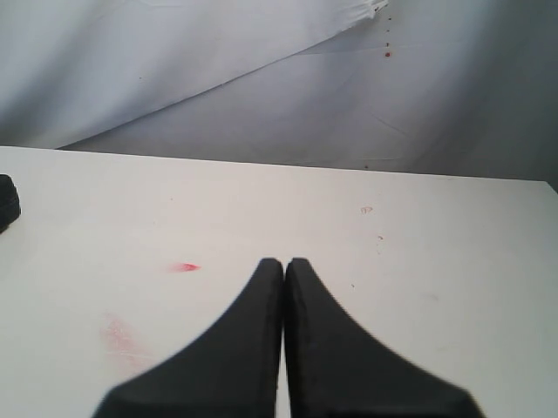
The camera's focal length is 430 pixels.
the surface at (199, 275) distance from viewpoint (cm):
44.9
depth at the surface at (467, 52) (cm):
85.9
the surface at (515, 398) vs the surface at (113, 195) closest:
surface at (515, 398)
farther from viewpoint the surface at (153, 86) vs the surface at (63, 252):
surface at (153, 86)
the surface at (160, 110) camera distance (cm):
100.8
